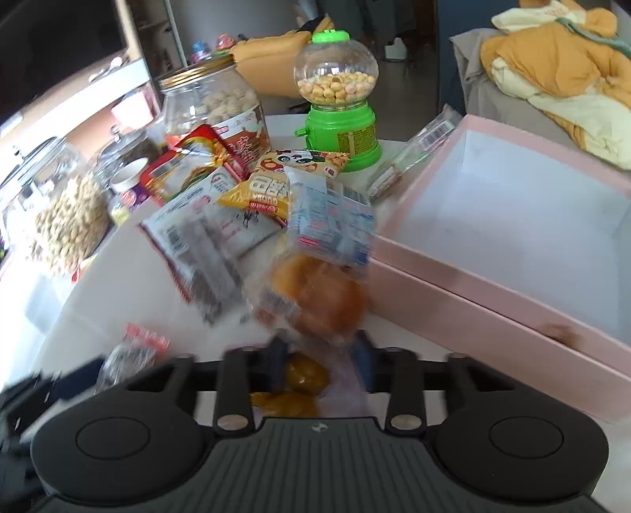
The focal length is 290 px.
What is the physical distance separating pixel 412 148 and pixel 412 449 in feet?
0.728

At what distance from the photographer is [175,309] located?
0.206 meters

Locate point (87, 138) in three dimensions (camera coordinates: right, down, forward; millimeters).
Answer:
(-1533, -842, 1341)

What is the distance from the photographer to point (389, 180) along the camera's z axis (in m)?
0.228

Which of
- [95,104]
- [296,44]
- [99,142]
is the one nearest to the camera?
[296,44]

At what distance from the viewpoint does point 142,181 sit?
24.4 cm

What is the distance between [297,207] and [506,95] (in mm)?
933

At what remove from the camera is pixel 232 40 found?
245.1 cm

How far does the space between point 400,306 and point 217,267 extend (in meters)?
0.126

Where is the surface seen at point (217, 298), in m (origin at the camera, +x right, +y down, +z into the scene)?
(-0.071, 0.022, 0.193)

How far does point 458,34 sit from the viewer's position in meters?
0.906

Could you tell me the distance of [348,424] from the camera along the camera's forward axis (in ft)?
0.185

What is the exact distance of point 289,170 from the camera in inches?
8.09

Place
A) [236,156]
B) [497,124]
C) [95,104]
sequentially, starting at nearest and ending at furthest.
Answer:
[497,124], [236,156], [95,104]

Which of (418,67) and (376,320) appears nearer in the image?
(376,320)

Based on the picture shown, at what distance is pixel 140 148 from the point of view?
0.503 meters

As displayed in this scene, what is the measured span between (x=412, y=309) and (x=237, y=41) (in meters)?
3.705

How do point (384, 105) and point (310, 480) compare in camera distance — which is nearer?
point (310, 480)

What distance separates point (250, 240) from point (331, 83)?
163mm

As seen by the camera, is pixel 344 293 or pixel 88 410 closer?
pixel 88 410

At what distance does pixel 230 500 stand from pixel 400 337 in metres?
0.147

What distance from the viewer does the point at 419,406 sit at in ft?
0.202

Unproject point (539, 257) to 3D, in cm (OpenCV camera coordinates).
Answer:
(17.1, -0.7, 18.3)
